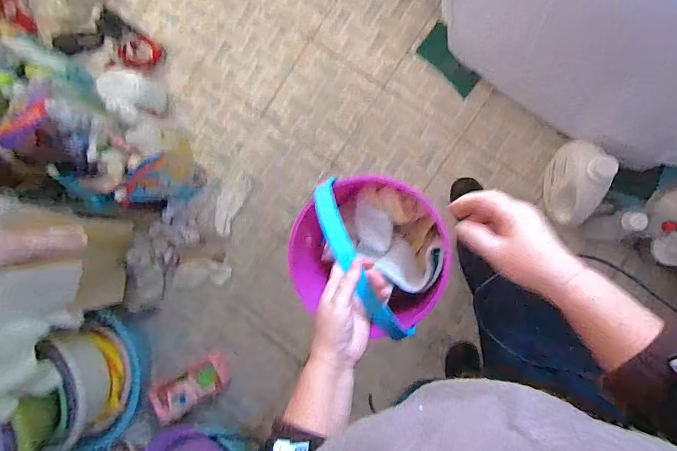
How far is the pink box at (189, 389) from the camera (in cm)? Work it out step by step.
Opposite edges: (152, 411), (228, 365)
Actual span: about 28.7 cm
Span in the image = sqrt((228 - 152)^2 + (411 - 365)^2) = 89 px
Focal length: about 400 px
Distance from the camera = focal length * actual span / span in the image = 400 * 28.7 / 89 = 129.0 cm
